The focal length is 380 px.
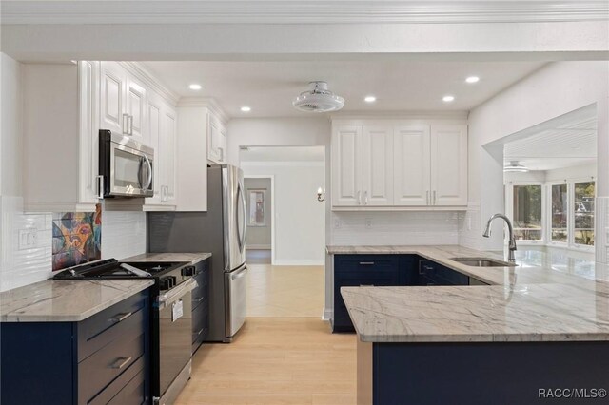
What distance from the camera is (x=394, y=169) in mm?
4230

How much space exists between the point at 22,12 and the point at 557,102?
323 centimetres

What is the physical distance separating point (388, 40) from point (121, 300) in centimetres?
195

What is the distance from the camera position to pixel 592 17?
1.86 meters

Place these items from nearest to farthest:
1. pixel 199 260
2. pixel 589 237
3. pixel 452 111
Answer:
pixel 199 260
pixel 452 111
pixel 589 237

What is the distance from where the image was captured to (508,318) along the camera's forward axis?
57.3 inches

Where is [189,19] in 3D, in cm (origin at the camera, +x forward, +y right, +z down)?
(192, -58, -93)

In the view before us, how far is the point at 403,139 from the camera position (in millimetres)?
4238

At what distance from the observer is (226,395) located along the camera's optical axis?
8.73ft

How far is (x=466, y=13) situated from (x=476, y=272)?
63.2 inches

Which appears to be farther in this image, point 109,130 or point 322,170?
point 322,170

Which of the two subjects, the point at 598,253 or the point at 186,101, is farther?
the point at 186,101

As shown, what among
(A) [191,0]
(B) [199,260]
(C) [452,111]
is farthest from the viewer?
(C) [452,111]

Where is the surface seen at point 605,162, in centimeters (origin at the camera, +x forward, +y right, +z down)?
(218, 174, -23)

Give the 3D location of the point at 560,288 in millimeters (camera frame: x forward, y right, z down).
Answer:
(1985, 1350, 453)

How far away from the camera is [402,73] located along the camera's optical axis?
2979 mm

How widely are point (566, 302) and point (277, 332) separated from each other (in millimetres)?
2875

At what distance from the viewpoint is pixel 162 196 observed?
326 centimetres

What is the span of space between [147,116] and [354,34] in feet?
5.96

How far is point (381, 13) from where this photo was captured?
6.20ft

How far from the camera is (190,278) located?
2.96 m

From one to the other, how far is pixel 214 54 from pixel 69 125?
0.91 metres

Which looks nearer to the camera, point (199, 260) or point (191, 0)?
point (191, 0)
